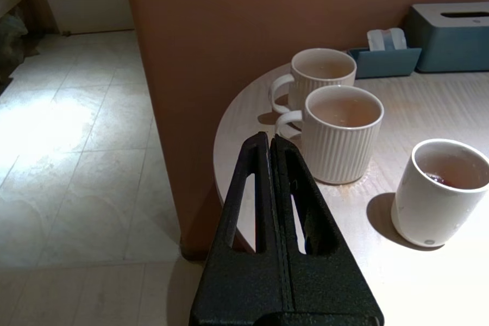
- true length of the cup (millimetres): 119
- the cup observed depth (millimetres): 326
